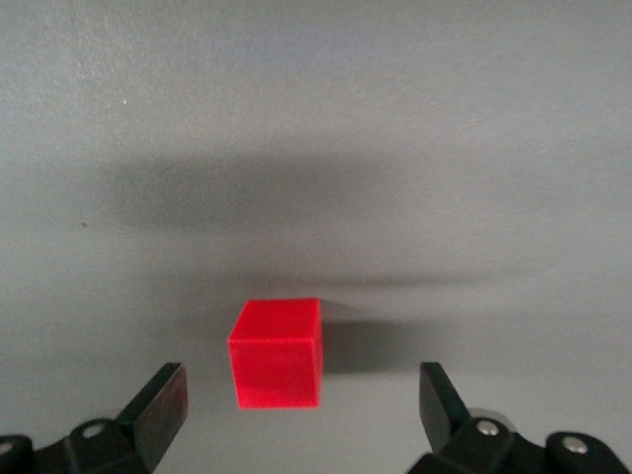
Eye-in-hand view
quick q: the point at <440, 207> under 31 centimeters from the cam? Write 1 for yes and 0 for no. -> 1
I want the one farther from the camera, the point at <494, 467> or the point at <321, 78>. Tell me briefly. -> The point at <321, 78> sits farther back.
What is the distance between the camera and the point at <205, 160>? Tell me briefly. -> I'd estimate 17.4 centimeters.
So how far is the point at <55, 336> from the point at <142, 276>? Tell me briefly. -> 6.2 centimeters
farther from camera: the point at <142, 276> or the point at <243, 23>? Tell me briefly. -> The point at <142, 276>, by depth.
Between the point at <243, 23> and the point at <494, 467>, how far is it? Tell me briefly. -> That's roughly 16.8 centimeters.
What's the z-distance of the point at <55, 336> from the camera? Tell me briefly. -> I'd estimate 20.6 centimeters.
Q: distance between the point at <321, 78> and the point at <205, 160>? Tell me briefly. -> roughly 6.0 centimeters
